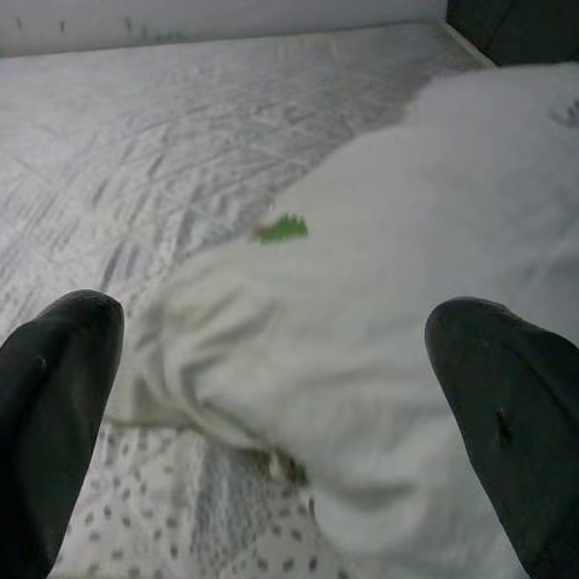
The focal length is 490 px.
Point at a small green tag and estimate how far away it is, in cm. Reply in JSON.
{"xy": [281, 228], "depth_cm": 37.9}
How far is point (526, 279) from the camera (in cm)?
29.5
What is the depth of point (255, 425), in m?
0.323
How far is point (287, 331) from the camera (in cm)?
31.9
